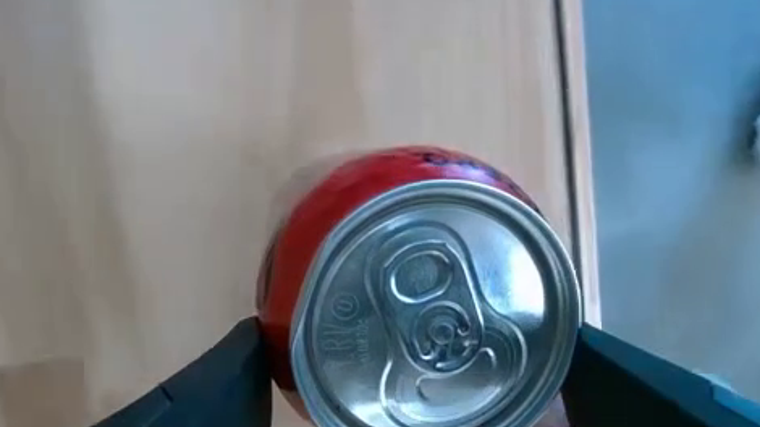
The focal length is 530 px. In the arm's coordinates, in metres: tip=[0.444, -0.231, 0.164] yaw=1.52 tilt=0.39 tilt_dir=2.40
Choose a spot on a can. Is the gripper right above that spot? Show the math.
Can: at (421, 293)
Going straight down, the gripper lands at: (429, 341)
Gap right in the image ≈ -0.009 m
Gap up in the image ≈ 0.013 m
Image right, in the arm's axes = (cos(yaw), sin(yaw)) = (cos(1.52), sin(1.52)) = (0.051, 0.999)
Image up, in the arm's axes = (-sin(yaw), cos(yaw)) = (-0.999, 0.051)
Move = gap right × image right + gap up × image up = -0.009 × (0.051, 0.999) + 0.013 × (-0.999, 0.051) = (-0.013, -0.008) m
Target = tip + move = (0.444, -0.231) + (-0.013, -0.008) = (0.431, -0.239) m
Length of the move = √((-0.013)² + (-0.008)²) = 0.015 m
Lined up (within 0.02 m)? 0.015 < 0.02, so yes
